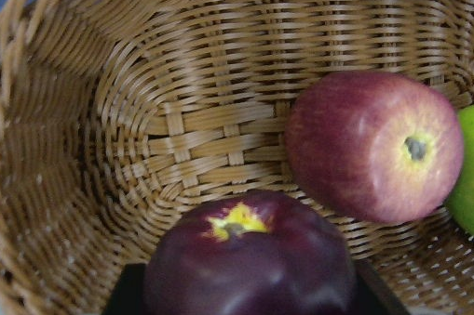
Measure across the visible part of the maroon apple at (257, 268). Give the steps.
Physical size ≈ 6.8 cm
Opposite edges: (145, 268), (354, 268)
Size in pixels = 354 - 145 = 209 px
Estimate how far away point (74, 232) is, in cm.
21.6
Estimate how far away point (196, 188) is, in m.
0.240
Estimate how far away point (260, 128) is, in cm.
24.0
